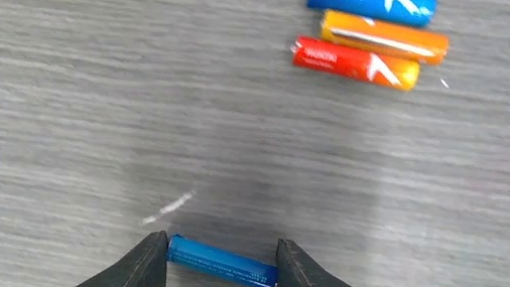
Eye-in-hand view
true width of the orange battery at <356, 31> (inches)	0.4
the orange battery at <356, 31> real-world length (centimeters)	4.3
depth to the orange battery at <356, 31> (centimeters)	13.4
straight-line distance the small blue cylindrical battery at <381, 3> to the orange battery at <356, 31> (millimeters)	12
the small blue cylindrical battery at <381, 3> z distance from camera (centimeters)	13.3
